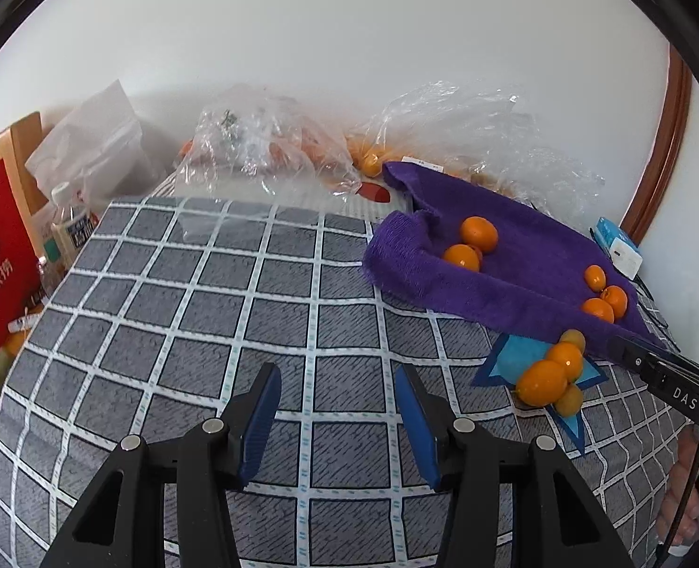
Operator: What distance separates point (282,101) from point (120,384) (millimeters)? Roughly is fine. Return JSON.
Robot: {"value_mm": 343}
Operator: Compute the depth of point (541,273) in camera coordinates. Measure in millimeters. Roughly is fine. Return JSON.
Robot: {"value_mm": 272}
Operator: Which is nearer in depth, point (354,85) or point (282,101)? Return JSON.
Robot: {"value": "point (282,101)"}
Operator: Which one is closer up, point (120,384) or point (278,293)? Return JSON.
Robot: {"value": "point (120,384)"}
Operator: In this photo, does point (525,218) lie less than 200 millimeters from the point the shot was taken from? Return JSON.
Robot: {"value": false}
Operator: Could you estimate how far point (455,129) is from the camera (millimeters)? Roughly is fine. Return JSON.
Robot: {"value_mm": 371}
